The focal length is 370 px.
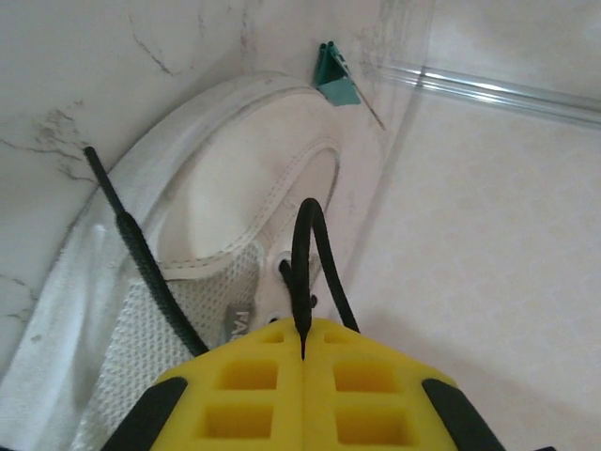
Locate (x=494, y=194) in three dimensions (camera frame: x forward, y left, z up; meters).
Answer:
(0.645, -0.344, 0.051)

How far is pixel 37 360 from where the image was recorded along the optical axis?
0.095 meters

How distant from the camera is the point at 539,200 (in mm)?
624

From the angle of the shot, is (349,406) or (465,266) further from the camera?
(465,266)

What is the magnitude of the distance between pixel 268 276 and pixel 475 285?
0.597 metres

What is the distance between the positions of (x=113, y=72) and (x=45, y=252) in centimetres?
5.2

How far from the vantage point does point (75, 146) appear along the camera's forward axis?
0.096 meters

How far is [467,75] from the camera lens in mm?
673

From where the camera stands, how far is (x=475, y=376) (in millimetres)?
589

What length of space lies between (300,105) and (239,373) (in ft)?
0.312

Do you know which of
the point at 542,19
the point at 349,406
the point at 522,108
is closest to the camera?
the point at 349,406

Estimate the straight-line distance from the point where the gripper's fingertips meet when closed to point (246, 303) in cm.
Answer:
2.3

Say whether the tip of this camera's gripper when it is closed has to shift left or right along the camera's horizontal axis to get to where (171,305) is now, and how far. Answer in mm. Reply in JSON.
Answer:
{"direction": "left", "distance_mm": 33}

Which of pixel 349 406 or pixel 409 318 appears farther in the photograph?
pixel 409 318

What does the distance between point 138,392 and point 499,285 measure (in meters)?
0.643

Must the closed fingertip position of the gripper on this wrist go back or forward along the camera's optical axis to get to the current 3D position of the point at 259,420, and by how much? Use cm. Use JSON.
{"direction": "back", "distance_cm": 3.5}

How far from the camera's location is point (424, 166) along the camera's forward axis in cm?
68.8

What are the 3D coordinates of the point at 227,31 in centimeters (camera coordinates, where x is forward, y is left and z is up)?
(13.7, 2.7, 7.2)

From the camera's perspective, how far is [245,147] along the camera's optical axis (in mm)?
113

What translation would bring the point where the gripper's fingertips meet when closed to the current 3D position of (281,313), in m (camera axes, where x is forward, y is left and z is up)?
(0.031, 0.007, -0.001)

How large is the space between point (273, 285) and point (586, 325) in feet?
2.142

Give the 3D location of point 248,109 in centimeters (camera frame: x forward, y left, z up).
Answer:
(11.9, 1.6, 3.7)

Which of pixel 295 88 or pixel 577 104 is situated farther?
pixel 577 104

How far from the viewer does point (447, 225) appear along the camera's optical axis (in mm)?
654

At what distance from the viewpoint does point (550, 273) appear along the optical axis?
59.5 cm

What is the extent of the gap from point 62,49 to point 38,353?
7.7 cm

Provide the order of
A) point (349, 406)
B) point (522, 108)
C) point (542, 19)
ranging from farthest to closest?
point (522, 108) → point (542, 19) → point (349, 406)
